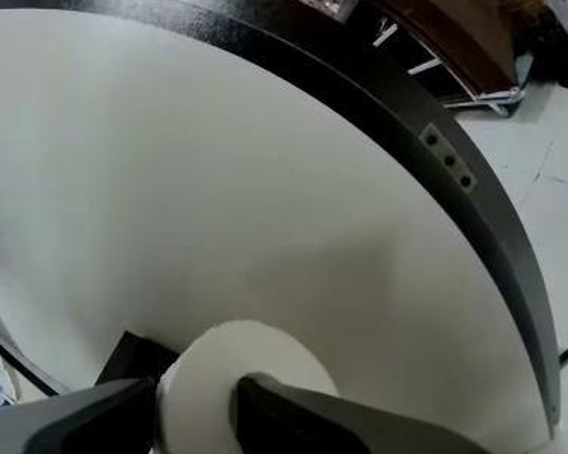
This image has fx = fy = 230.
Query: Compare pixel (357,388) with the roll at (222,385): which one is closer to the camera?
Result: The roll at (222,385)
Query: Which is at less depth: pixel (340,294) or pixel (153,93)?
Result: Pixel (153,93)
Query: Tell me how far it is between pixel (159,183) and the roll at (222,385). [cm] Round it.
Result: About 10 centimeters
Query: I want to know how far pixel (357,388) is from pixel (322,143). [cm] Round it.
Result: About 19 centimeters
Query: depth of pixel (322,143)
[cm] Round it.
Result: About 10 centimeters
Query: Find the depth of pixel (385,93). [cm] Round it.
Result: About 9 centimeters
Query: Determine the distance from pixel (385,93) to pixel (183,218). [cm] Round it.
Result: About 11 centimeters
Query: For the log: distance between pixel (153,93) and pixel (340,294)? [cm] Round it.
Result: About 14 centimeters
